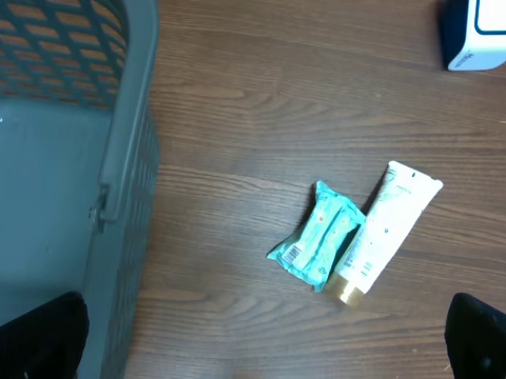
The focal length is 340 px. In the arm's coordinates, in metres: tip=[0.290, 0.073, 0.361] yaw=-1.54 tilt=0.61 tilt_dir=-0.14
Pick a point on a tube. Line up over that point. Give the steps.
Tube: pixel (409, 190)
Going straight down, the gripper lands at: (228, 255)
Offset right in the image: about 0.240 m
Offset up in the image: about 0.089 m
Image right, in the arm's axes = (cos(yaw), sin(yaw)) = (cos(-1.54), sin(-1.54)) = (0.031, -1.000)
Image up, in the arm's axes = (-sin(yaw), cos(yaw)) = (1.000, 0.031)
Move = offset right * image right + offset up * image up = 0.240 * (0.031, -1.000) + 0.089 * (1.000, 0.031) = (0.096, -0.237) m
New position = tip + move = (0.290, 0.073) + (0.096, -0.237) = (0.386, -0.164) m
Length of the move = sqrt(0.096^2 + (-0.237)^2) = 0.256 m
Lined up before the move (within 0.02 m)? 0.256 >= 0.02, so no
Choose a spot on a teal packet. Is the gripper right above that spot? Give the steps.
Teal packet: pixel (304, 254)
Going straight down, the gripper lands at: (228, 255)
Offset right in the image: about 0.096 m
Offset up in the image: about 0.003 m
Image right, in the arm's axes = (cos(yaw), sin(yaw)) = (cos(-1.54), sin(-1.54)) = (0.031, -1.000)
Image up, in the arm's axes = (-sin(yaw), cos(yaw)) = (1.000, 0.031)
Move = offset right * image right + offset up * image up = 0.096 * (0.031, -1.000) + 0.003 * (1.000, 0.031) = (0.006, -0.096) m
New position = tip + move = (0.290, 0.073) + (0.006, -0.096) = (0.296, -0.023) m
Length of the move = sqrt(0.006^2 + (-0.096)^2) = 0.096 m
Lined up (within 0.02 m)? 0.096 >= 0.02, so no
